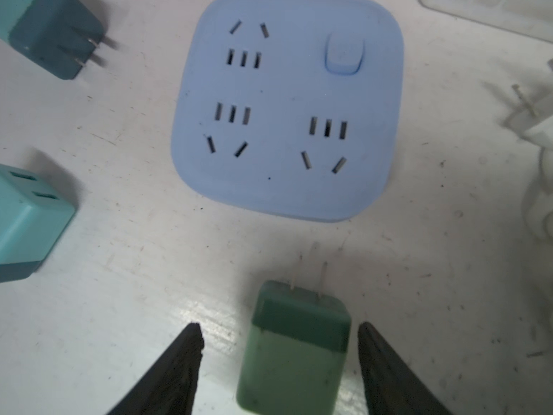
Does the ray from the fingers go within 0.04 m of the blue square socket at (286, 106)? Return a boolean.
false
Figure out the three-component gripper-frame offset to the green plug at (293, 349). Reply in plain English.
To get to the green plug at (293, 349): 0.007 m right, 0.006 m down and 0.002 m back.
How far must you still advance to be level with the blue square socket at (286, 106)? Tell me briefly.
Around 0.048 m to go.
